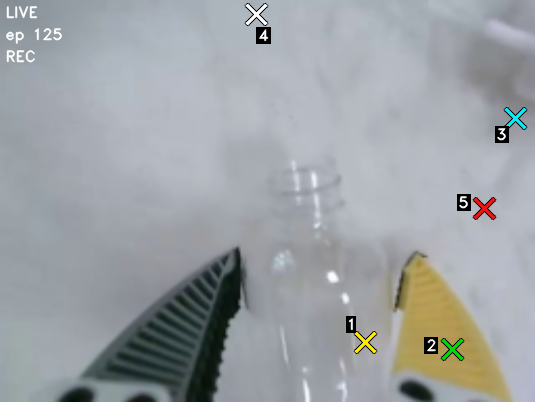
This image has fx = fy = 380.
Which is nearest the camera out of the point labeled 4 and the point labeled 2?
the point labeled 2
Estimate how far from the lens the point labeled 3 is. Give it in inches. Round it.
5 inches
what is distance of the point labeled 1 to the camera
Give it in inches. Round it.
5 inches
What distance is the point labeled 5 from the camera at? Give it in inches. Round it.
5 inches
